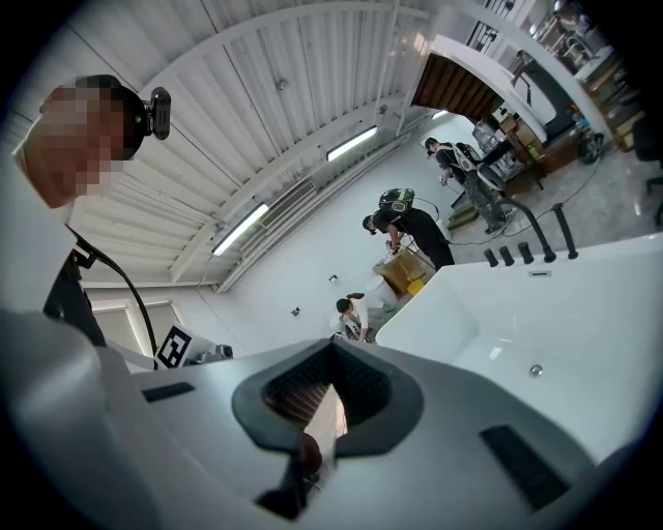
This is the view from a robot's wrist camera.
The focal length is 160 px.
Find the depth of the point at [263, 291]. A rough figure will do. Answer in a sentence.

The image puts the point at [263, 291] at a depth of 297 centimetres.

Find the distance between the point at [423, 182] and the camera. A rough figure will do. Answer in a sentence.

The point at [423, 182] has a depth from the camera of 288 centimetres.

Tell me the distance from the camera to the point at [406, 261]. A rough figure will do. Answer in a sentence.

Measured from the camera, the point at [406, 261] is 190 centimetres away.

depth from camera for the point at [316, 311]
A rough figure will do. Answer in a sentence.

The camera is separated from the point at [316, 311] by 289 centimetres.

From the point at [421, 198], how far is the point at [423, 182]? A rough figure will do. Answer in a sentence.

Taking depth into account, the point at [421, 198] and the point at [423, 182] are 38 centimetres apart.

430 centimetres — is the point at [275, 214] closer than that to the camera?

yes

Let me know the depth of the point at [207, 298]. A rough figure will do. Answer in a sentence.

The range from the camera to the point at [207, 298] is 236 centimetres.

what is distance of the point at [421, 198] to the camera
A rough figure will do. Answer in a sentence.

Measured from the camera, the point at [421, 198] is 288 centimetres away.

